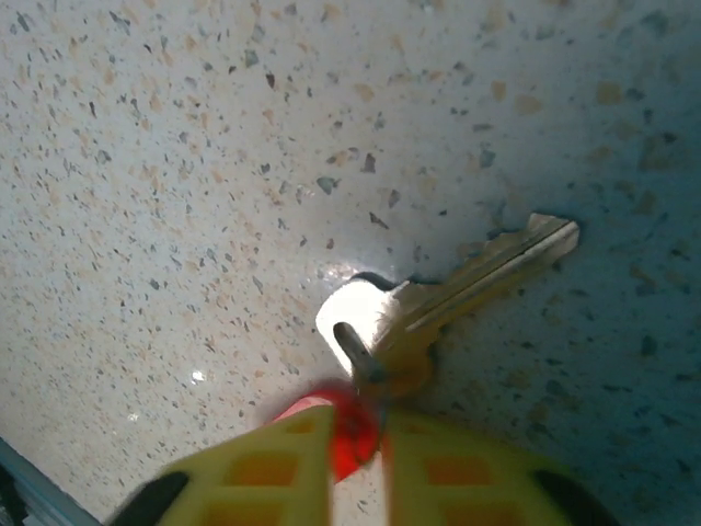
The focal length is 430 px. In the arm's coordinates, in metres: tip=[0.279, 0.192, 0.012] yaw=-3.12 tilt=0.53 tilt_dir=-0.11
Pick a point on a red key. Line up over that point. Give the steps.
Red key: pixel (348, 430)
Where the gripper would land: (358, 426)
Gap right in the picture ≈ -0.002 m
Gap up in the picture ≈ 0.000 m
Picture right, in the arm's axes = (cos(yaw), sin(yaw)) = (cos(-3.12), sin(-3.12)) = (-1.000, -0.022)
Picture up, in the arm's axes = (-sin(yaw), cos(yaw)) = (0.022, -1.000)
Move = gap right · picture right + gap up · picture up = -0.002 · (-1.000, -0.022) + 0.000 · (0.022, -1.000) = (0.002, 0.000) m
Goal = tip + move = (0.279, 0.192) + (0.002, 0.000) = (0.281, 0.192) m
Distance to move = √(0.002² + 0.000²) = 0.002 m
Lined up already (within 0.02 m)? 0.002 < 0.02, so yes
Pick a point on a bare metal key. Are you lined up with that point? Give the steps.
Bare metal key: pixel (482, 274)
Where the gripper would land: (358, 426)
Gap right in the picture ≈ 0.022 m
Gap up in the picture ≈ 0.040 m
Picture right, in the arm's axes = (cos(yaw), sin(yaw)) = (cos(-3.12), sin(-3.12)) = (-1.000, -0.022)
Picture up, in the arm's axes = (-sin(yaw), cos(yaw)) = (0.022, -1.000)
Move = gap right · picture right + gap up · picture up = 0.022 · (-1.000, -0.022) + 0.040 · (0.022, -1.000) = (-0.021, -0.040) m
Goal = tip + move = (0.279, 0.192) + (-0.021, -0.040) = (0.258, 0.152) m
Distance to move = √((-0.021)² + (-0.040)²) = 0.045 m
Lined up (within 0.02 m)? 0.045 ≥ 0.02, so no
